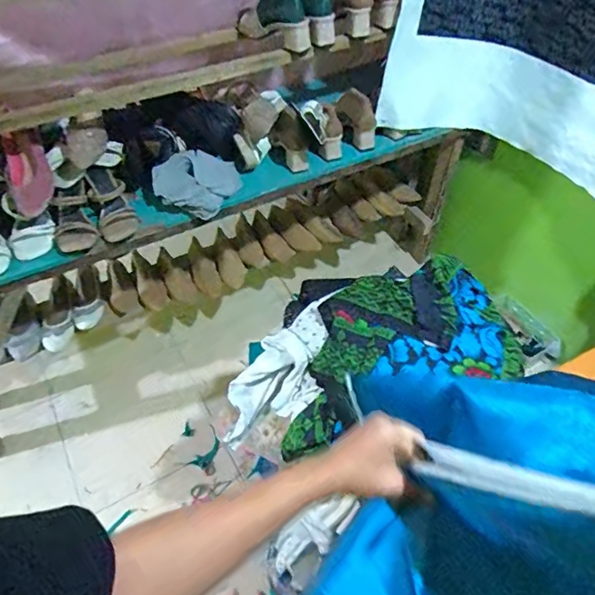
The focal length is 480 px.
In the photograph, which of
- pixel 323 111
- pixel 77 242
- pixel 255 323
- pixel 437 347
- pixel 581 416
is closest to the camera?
pixel 581 416

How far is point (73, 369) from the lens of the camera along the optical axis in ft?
5.127

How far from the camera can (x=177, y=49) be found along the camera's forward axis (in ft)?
3.812

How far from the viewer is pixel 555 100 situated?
1.180m

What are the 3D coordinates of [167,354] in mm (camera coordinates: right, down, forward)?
(-442, 195, 1641)

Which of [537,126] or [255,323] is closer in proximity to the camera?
[537,126]

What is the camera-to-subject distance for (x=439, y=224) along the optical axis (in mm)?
1678

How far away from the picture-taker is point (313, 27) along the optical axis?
1056 mm

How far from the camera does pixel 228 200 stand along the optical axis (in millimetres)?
1145

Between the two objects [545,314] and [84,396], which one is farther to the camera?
[545,314]

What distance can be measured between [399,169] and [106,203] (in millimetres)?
939

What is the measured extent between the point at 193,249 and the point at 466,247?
3.062 ft

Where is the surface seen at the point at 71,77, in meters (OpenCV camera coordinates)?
(-0.521, -0.507, 1.115)

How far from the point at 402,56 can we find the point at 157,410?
1.192 m

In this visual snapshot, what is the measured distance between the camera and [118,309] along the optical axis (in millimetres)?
1365

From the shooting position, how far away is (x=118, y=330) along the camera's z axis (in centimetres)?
158.3

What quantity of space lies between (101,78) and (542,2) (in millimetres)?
1030

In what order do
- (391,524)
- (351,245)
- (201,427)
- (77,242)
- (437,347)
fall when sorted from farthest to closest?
(351,245) > (201,427) > (77,242) > (437,347) > (391,524)

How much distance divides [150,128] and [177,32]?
0.293 m

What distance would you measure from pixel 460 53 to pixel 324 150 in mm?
431

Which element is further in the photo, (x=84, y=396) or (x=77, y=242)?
(x=84, y=396)

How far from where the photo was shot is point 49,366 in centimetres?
154.0

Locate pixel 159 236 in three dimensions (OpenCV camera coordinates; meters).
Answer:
(-0.313, -0.139, 1.099)
